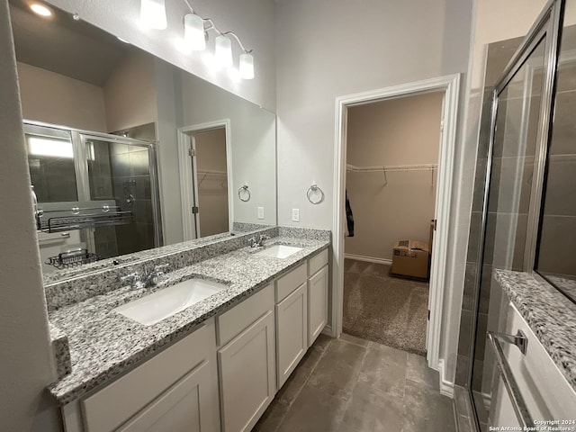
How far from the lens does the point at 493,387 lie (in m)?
1.06

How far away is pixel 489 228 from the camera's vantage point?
1.44m

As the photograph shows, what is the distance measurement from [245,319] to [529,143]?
1.56 metres

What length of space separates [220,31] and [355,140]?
9.44ft

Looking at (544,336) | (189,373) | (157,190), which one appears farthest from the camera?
(157,190)

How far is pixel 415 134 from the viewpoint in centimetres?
363

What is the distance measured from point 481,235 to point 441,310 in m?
0.61

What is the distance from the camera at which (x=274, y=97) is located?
2250 millimetres

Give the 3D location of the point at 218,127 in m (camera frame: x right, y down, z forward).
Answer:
(-0.53, -0.67, 1.86)

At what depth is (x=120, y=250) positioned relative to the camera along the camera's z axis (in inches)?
50.2

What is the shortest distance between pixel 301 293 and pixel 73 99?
163 cm

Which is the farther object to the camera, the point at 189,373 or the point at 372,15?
the point at 372,15

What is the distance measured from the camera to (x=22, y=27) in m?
0.93

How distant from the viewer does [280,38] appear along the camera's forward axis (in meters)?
2.18

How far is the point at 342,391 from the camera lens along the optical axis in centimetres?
166

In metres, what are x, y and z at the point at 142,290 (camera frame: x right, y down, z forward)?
(-0.68, 0.35, 1.14)

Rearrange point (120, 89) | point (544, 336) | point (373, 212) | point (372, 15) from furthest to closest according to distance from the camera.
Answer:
point (373, 212), point (372, 15), point (120, 89), point (544, 336)

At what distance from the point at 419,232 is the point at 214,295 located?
3.60 metres

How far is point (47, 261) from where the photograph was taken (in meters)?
1.03

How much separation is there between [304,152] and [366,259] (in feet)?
8.96

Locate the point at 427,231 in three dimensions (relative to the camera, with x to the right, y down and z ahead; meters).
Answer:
(2.14, 0.24, 3.75)

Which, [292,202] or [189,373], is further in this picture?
[292,202]
